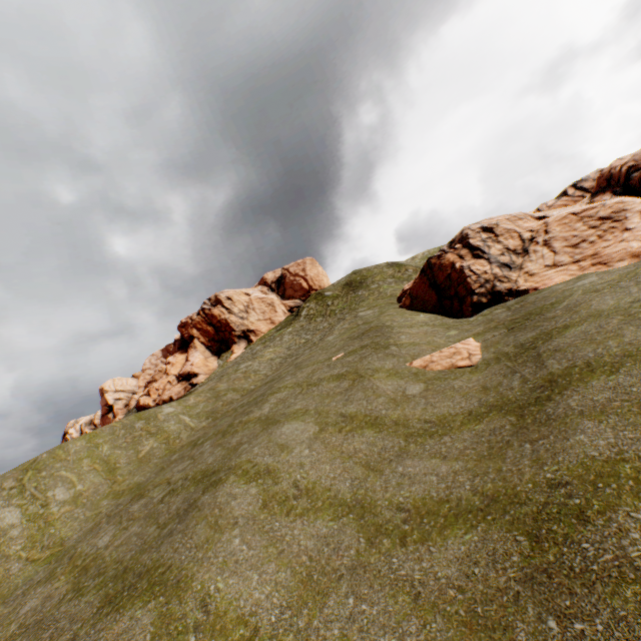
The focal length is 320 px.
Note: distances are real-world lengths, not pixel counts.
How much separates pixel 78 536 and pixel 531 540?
648 inches

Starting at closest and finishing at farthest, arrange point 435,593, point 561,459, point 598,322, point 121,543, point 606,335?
point 435,593
point 561,459
point 606,335
point 598,322
point 121,543

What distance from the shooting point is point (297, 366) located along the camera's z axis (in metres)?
21.9

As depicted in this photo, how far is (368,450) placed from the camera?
9.51 meters

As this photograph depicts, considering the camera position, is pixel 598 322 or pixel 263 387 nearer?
pixel 598 322

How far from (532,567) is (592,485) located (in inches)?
60.8

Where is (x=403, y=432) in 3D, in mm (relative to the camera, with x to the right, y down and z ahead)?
(2518, 3403, 9766)

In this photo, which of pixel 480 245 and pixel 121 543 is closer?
pixel 121 543

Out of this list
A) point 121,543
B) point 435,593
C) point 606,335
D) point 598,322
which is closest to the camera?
point 435,593

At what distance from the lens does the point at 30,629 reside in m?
8.59

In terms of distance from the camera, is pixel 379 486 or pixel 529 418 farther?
pixel 379 486

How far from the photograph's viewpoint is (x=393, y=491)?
753cm

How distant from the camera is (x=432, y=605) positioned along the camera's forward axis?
4.75 metres

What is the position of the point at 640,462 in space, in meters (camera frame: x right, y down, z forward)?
(4.73, 2.09, 4.73)

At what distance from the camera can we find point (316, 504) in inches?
316

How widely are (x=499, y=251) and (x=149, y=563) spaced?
22337 mm

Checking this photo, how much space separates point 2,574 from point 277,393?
485 inches

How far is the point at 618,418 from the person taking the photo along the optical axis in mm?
5660

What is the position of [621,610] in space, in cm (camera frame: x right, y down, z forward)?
(320, 309, 341)

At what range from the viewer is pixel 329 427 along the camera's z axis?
36.9ft

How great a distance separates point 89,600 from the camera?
26.9ft

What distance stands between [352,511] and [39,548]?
14183 millimetres

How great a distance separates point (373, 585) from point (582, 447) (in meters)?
4.31
